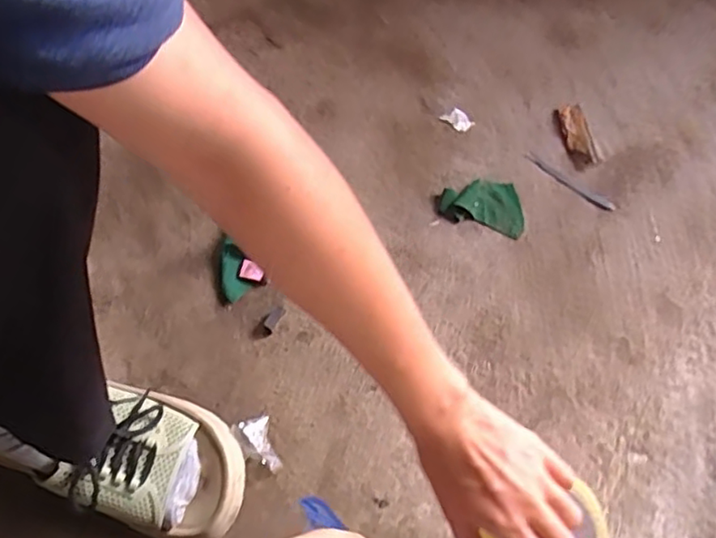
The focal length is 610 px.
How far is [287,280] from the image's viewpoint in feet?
1.012

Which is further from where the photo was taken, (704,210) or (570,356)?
(704,210)

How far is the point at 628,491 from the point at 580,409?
0.077 meters

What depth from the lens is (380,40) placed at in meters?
0.777

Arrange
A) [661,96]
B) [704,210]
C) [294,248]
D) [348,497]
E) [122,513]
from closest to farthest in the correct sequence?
[294,248] < [122,513] < [348,497] < [704,210] < [661,96]

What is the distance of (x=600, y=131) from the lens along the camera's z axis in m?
0.698

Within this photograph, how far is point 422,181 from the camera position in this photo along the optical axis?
67.2 cm

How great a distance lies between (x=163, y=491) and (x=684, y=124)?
2.228ft

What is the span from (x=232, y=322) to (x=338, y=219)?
0.332 m

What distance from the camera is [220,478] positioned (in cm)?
49.0

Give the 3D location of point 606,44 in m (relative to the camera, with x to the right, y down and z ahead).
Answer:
(0.313, -0.283, 0.771)

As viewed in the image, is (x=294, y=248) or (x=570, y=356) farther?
(x=570, y=356)

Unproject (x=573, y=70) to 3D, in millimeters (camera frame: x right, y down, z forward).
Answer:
(269, -247, 760)

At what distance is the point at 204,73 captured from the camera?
235 millimetres

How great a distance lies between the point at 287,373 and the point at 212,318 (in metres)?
0.093

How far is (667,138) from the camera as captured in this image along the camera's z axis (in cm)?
70.5

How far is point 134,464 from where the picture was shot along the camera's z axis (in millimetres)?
472

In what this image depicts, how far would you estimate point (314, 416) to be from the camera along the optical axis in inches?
21.60

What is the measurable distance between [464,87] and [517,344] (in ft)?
1.087

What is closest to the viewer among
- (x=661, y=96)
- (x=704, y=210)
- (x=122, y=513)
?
(x=122, y=513)

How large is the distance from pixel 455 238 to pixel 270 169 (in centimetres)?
40.9

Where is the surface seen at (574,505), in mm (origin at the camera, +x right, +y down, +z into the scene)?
(140, 153, 394)

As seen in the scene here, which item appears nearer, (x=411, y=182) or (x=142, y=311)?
(x=142, y=311)
